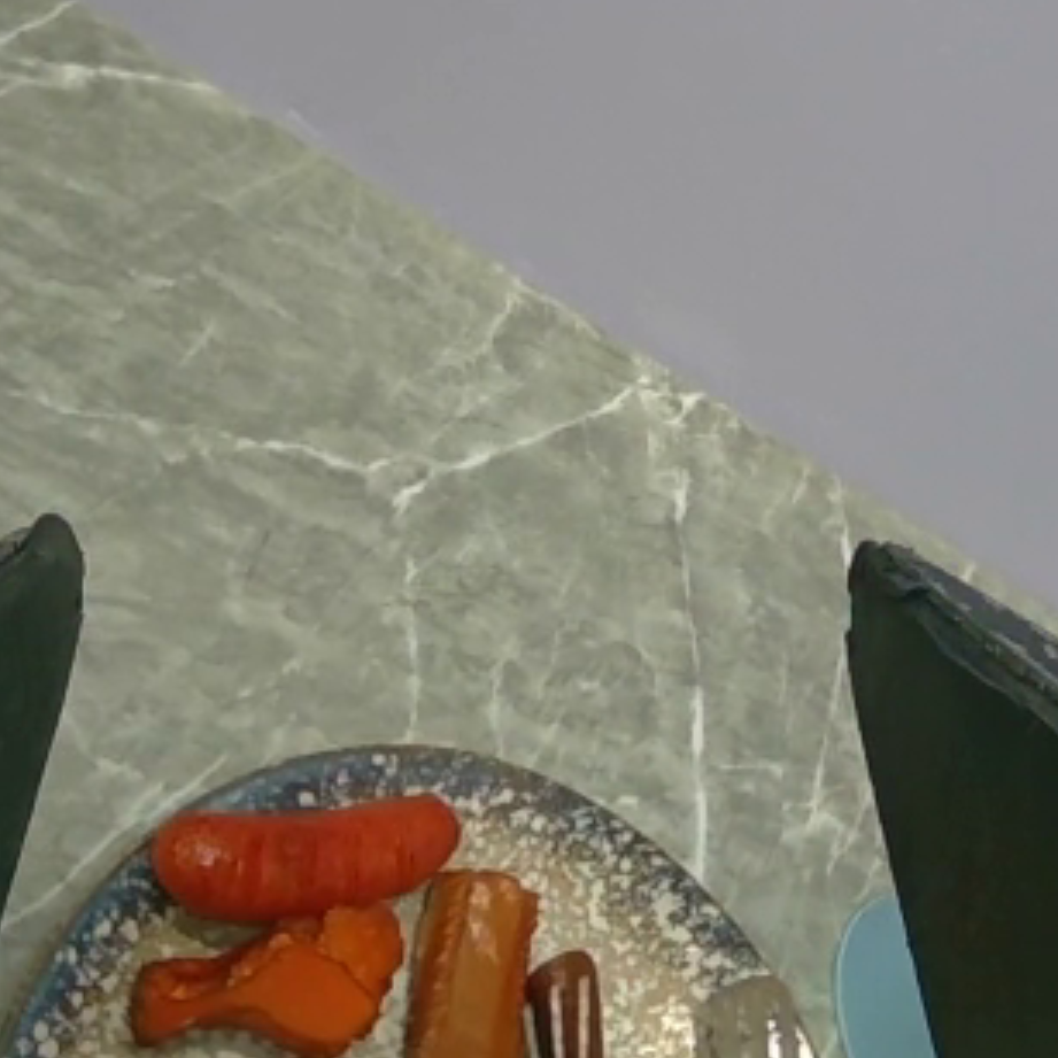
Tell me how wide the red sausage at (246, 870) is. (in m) Approx. 0.027 metres.
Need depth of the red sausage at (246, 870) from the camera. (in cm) Approx. 35.1 centimetres.
